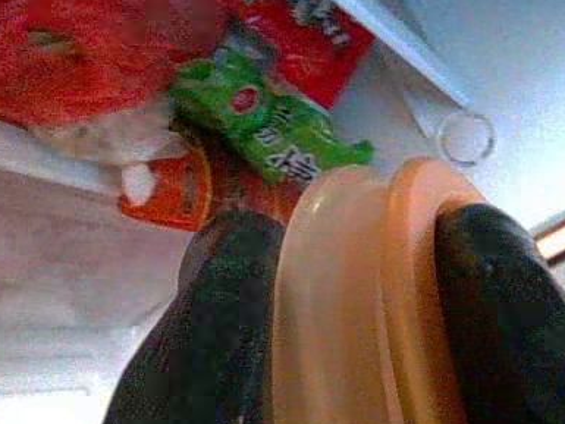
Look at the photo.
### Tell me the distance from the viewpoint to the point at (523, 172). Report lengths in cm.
That's 45.1 cm.

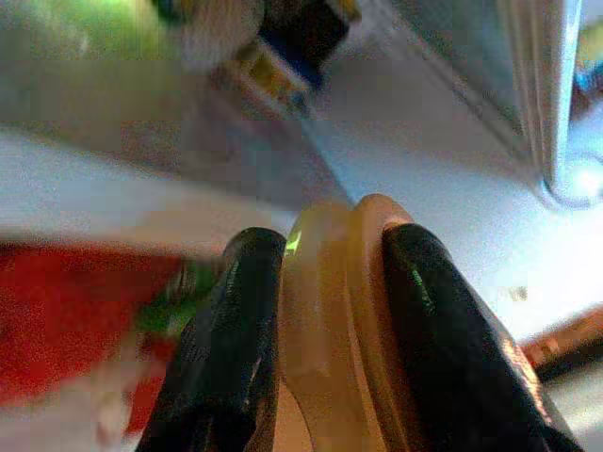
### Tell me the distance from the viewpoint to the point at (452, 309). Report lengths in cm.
That's 6.3 cm.

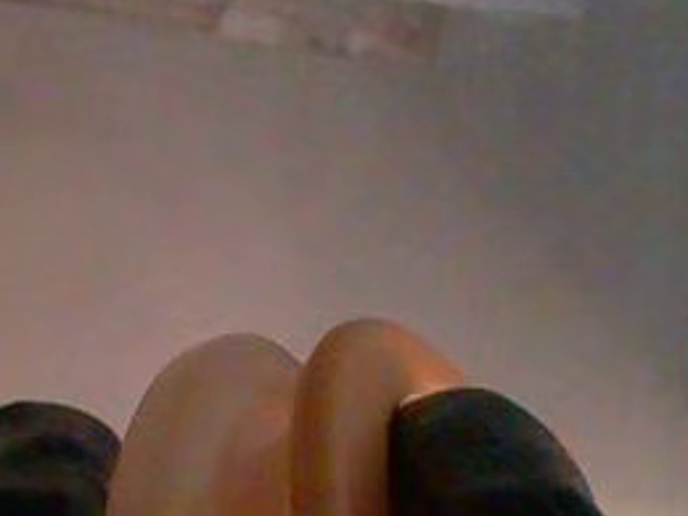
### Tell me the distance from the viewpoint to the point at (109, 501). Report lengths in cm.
That's 8.1 cm.

